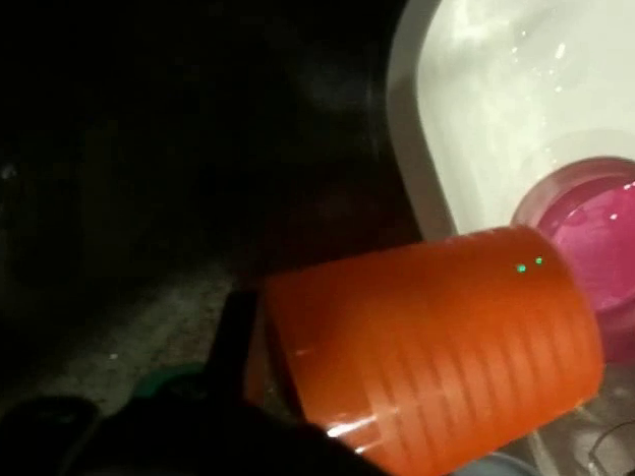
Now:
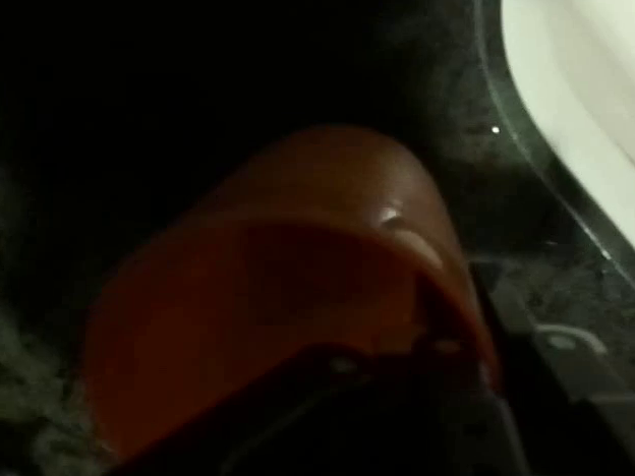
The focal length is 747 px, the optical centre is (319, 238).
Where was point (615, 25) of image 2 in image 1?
[447, 108]
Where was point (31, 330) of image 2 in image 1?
out of view
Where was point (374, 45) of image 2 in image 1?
[286, 22]
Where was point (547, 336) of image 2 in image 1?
on the gripper
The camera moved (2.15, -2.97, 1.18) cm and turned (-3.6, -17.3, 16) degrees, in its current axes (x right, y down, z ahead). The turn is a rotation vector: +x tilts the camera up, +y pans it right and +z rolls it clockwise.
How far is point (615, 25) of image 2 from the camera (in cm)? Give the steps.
Same point in image 1: (447, 108)
Lens distortion: small
Corrected for the turn = (447, 108) rotated by (3.6, 17.3, -16) degrees = (646, -24)
Parallax in y = -24 - 25 = -49 px
Pixels from centre = -24 - 238 = -262 px
Depth = (focal length · move down - pixels from centre · move ahead) / parallax = (747 · (-2.97) - (-262) · 1.18) / (-49) = (-2218.59 - (-309.16)) / (-49) = -1909.43 / (-49) = 39.0 cm
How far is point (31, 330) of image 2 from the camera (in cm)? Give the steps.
Same point in image 1: out of view, so can't triangulate
Estimated depth ≈ 26.0 cm
